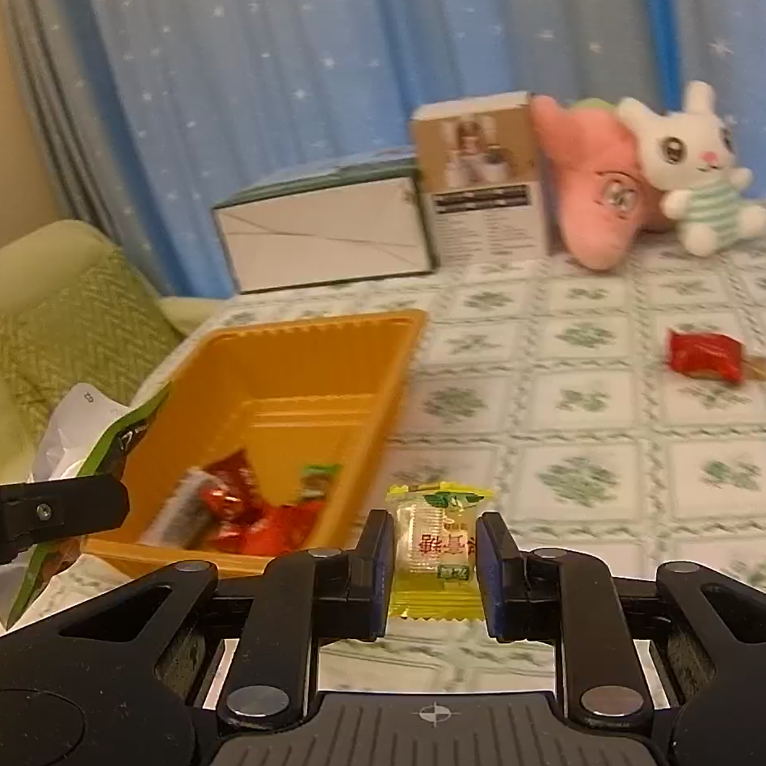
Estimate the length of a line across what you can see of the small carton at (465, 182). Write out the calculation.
Physical size ~ 13.5 cm
Opposite edges: (422, 190), (540, 171)
Size in pixels = sqrt((540 - 422)**2 + (190 - 171)**2) = 120 px
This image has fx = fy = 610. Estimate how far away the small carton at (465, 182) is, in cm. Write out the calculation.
Distance = focal length * physical size / size in pixels = 610 * 13.5 / 120 = 68.6 cm
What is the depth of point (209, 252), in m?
1.387
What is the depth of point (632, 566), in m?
0.309
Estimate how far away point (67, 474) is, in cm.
18.1
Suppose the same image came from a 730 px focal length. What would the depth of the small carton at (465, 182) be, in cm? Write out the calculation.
Distance = focal length * physical size / size in pixels = 730 * 13.5 / 120 = 82.1 cm
